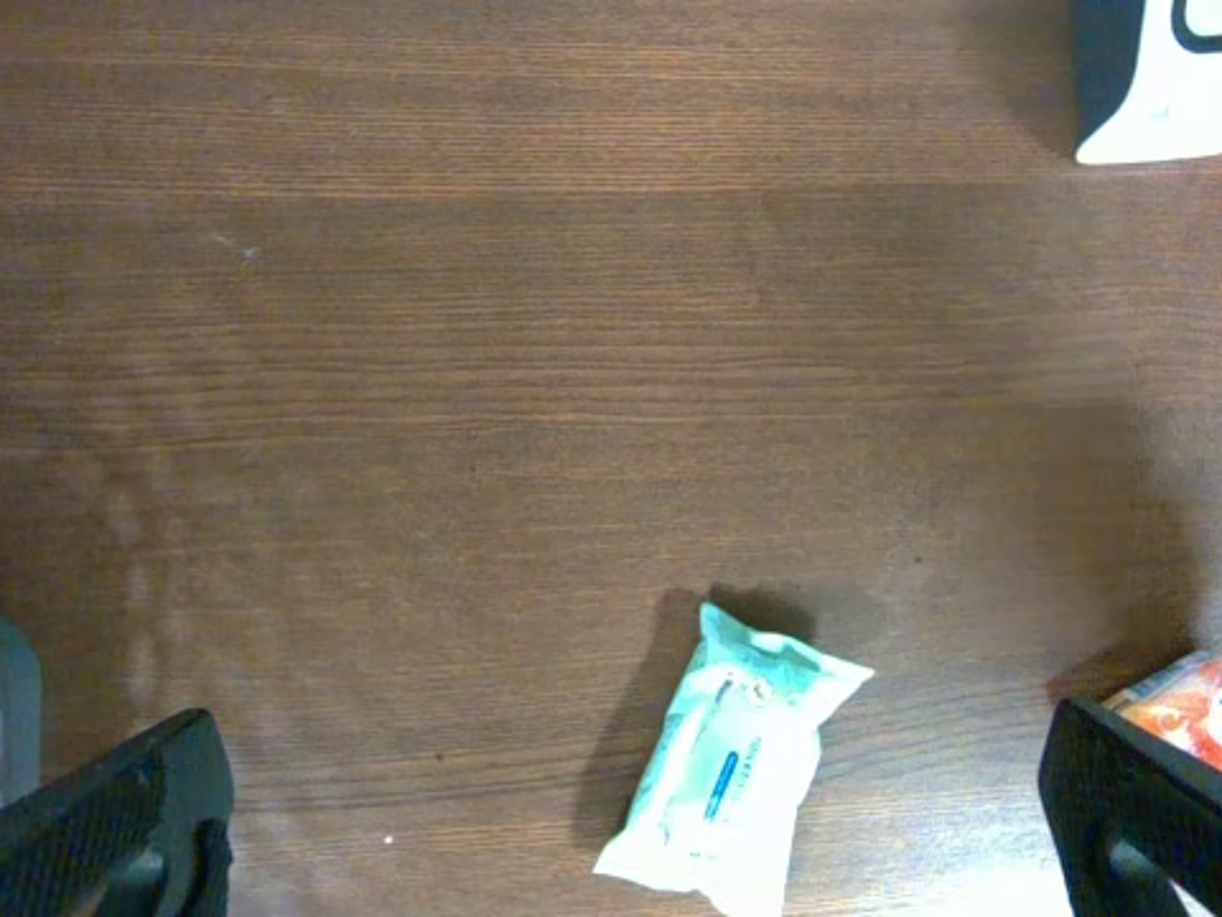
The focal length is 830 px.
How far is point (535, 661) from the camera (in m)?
0.370
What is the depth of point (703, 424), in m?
0.375
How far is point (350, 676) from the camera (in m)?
0.363
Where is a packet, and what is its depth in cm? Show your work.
Position in the image: (703, 841)
Opposite edges: (660, 741), (801, 799)
Span in pixels = √((801 − 660)² + (799 − 741)²) = 152 px
Actual span ≈ 6.5 cm
Distance = focal length × actual span / span in pixels = 830 × 6.5 / 152 = 35.5 cm
